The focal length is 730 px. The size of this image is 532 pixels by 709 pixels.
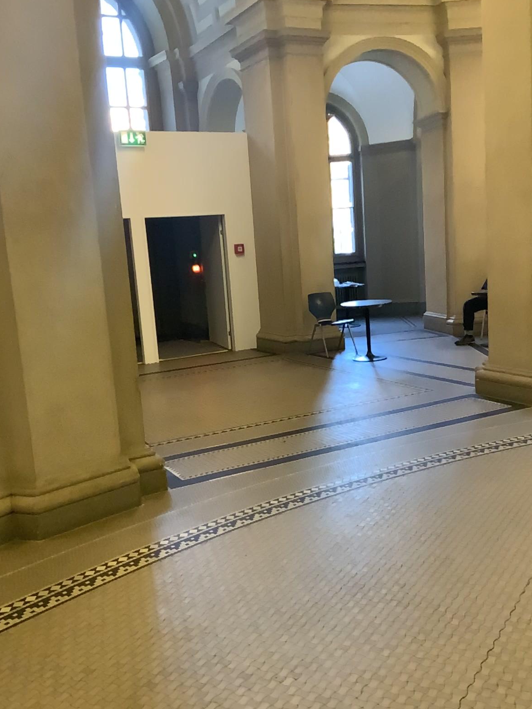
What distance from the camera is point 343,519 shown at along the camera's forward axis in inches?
156

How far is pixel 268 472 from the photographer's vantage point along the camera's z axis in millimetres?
4786

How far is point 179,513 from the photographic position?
13.9 feet

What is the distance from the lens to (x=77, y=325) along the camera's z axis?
421 centimetres

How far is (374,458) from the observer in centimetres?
493

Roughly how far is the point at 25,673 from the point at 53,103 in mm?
2889

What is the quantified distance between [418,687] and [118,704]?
3.36 ft

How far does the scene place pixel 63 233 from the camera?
4.11 meters

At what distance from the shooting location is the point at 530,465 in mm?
4549

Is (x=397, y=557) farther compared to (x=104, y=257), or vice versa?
(x=104, y=257)

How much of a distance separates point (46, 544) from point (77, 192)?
6.44ft

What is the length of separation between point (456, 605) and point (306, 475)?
1813mm

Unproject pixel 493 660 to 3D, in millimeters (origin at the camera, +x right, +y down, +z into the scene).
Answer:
(810, 1087, 2578)

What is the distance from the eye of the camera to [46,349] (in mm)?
4075

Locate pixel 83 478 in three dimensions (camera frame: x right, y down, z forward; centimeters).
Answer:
(-107, 73, 429)

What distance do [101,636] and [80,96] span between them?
113 inches

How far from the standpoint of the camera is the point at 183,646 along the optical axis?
9.27 ft

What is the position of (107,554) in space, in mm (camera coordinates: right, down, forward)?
(-807, 1020, 3720)

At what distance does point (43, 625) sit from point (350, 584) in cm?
133
